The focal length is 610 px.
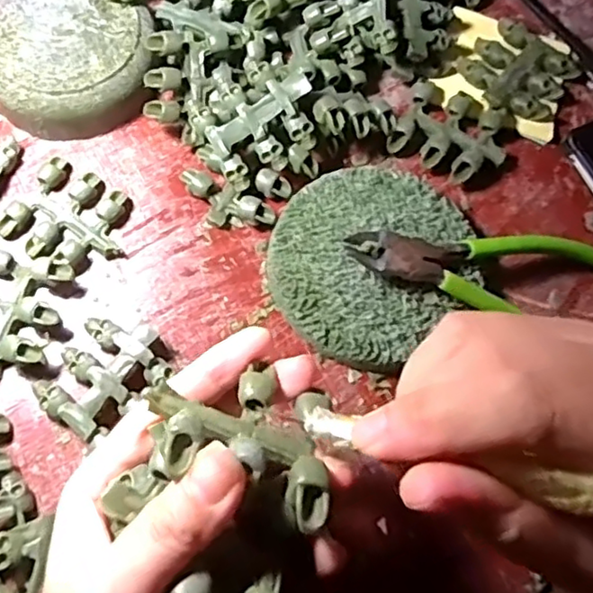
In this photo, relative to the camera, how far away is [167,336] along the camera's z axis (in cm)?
31.8

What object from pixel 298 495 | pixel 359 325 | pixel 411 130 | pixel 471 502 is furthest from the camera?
pixel 411 130

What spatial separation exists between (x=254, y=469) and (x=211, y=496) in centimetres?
1.7

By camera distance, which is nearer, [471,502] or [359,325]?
[471,502]

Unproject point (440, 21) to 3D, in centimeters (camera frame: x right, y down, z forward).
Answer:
(8.5, -16.7, 36.8)

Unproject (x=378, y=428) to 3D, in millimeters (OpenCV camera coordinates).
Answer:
(21, 36, 189)

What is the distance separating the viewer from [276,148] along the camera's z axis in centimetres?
32.3

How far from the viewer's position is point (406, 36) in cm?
35.4

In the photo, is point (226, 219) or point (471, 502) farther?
point (226, 219)

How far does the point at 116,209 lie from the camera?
12.59 inches

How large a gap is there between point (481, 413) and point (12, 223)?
0.823 feet

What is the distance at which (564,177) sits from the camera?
1.225ft

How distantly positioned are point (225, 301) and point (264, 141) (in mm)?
88

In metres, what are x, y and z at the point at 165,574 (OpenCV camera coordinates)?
(-0.039, 0.078, 0.186)

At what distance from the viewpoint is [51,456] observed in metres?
0.293

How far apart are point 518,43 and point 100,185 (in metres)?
0.272

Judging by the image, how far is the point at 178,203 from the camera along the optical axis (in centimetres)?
33.7

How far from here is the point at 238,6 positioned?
1.143 feet

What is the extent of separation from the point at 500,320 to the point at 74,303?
213 millimetres

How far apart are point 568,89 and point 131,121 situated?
0.882 feet

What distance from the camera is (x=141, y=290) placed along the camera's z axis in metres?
0.322

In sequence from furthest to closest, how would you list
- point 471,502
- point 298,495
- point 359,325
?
point 359,325 → point 298,495 → point 471,502

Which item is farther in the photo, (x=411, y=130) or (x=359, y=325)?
(x=411, y=130)
